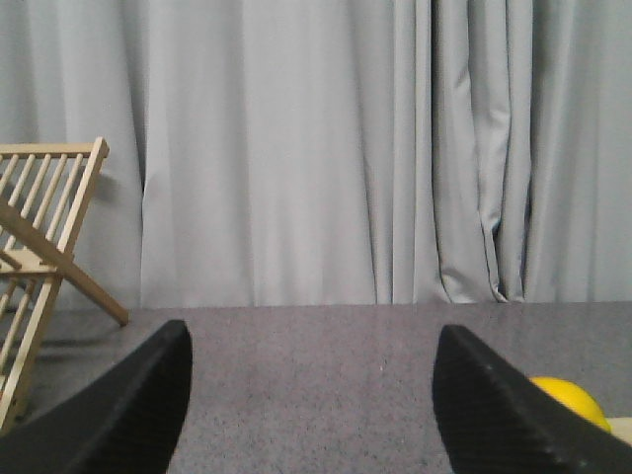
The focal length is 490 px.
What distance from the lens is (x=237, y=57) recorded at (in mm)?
732

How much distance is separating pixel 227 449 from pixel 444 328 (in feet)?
1.347

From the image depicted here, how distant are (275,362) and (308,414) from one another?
118 millimetres

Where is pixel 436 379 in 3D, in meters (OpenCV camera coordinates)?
(0.028, 0.038, 0.114)

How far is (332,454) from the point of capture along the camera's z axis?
447 mm

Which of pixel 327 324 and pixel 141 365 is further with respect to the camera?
pixel 327 324

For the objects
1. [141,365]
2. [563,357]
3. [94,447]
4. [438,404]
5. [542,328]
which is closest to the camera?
[94,447]

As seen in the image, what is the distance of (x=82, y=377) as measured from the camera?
23.18 inches

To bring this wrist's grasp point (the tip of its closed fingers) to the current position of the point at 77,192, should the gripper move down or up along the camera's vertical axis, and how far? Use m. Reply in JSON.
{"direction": "up", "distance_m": 0.066}

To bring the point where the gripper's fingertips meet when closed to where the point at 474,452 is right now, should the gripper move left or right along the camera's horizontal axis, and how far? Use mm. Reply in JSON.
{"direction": "right", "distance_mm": 30}

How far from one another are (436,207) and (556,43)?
288 mm

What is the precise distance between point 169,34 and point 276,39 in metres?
0.153

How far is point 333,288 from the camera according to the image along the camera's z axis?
789 millimetres

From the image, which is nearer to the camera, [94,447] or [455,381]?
[94,447]

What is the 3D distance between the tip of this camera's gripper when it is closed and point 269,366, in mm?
514

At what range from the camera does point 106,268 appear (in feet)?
2.557

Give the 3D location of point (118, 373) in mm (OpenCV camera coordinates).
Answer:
(-35, 27, 86)

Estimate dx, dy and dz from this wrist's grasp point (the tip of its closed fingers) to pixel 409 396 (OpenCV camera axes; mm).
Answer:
(102, 162, 418)

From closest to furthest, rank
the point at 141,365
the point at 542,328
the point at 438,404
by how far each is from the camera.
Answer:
the point at 141,365
the point at 438,404
the point at 542,328

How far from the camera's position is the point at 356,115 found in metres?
0.739

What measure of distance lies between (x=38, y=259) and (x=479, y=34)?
648 mm

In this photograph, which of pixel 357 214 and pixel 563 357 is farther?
pixel 357 214

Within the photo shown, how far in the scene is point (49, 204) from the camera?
633 mm

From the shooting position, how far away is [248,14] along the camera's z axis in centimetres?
72.2

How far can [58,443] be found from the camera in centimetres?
6.6

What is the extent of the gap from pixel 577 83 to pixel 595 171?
5.75 inches

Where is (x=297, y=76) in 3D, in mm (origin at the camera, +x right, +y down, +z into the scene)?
(-28, -208, 722)
